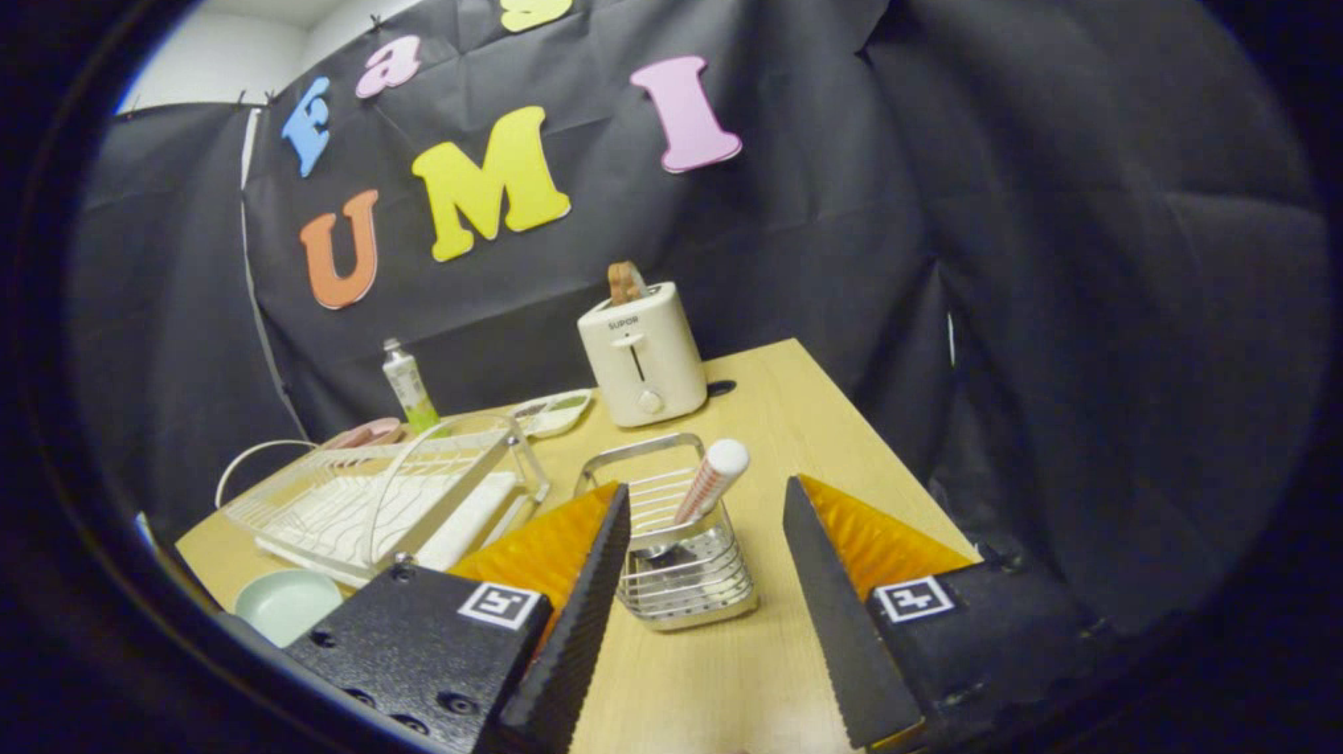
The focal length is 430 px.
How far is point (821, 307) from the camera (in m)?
0.821
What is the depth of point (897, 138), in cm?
74.2
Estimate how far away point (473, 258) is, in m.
0.788
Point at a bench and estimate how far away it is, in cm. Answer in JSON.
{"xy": [776, 413], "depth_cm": 42.3}
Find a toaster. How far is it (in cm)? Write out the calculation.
Position in the image: (642, 353)
Edge pixels: (594, 375), (694, 340)
Size in pixels = sqrt((694 - 594)^2 + (375 - 340)^2) = 106 px
Physical size ≈ 12.8 cm
Distance from the camera = focal length * physical size / size in pixels = 430 * 12.8 / 106 = 51.9 cm
